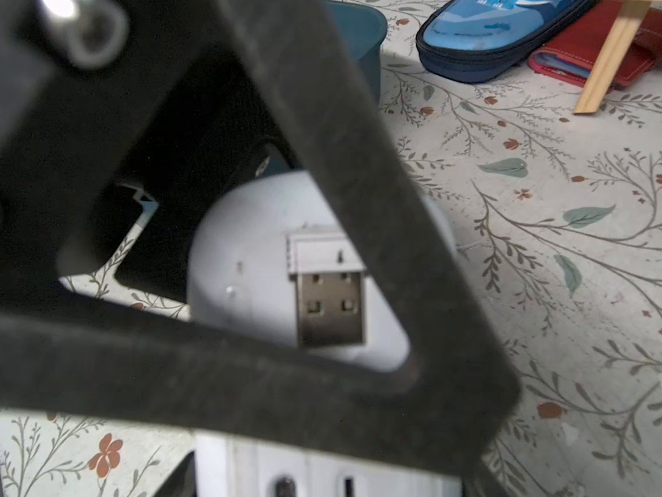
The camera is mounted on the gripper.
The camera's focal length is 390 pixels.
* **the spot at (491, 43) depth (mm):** 315
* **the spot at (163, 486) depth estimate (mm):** 80
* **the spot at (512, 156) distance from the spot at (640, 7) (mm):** 112
